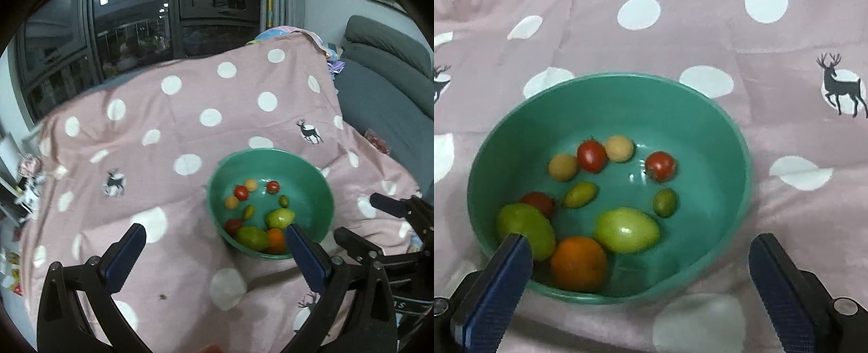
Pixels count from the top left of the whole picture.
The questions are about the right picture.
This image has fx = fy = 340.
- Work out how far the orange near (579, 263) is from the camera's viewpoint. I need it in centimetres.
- Looks like 23.0 centimetres.
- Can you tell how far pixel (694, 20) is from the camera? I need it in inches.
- 19.0 inches or so.
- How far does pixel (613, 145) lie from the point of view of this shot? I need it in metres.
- Roughly 0.324 metres.
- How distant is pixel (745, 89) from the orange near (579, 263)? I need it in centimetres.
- My estimate is 29.5 centimetres.
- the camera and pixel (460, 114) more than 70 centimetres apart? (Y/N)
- N
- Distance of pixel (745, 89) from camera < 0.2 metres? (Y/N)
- N
